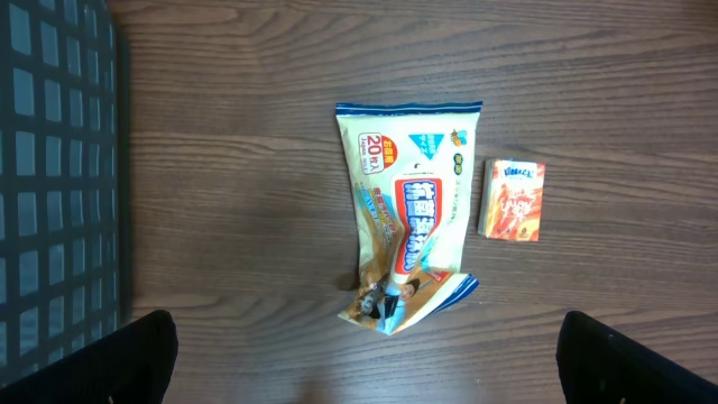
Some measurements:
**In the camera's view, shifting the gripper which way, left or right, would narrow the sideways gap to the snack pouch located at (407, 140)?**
right

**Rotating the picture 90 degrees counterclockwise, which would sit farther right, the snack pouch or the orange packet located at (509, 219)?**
the orange packet

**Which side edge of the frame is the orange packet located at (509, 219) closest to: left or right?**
right

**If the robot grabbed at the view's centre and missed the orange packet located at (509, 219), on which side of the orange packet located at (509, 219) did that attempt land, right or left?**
left

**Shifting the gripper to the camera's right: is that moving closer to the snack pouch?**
yes

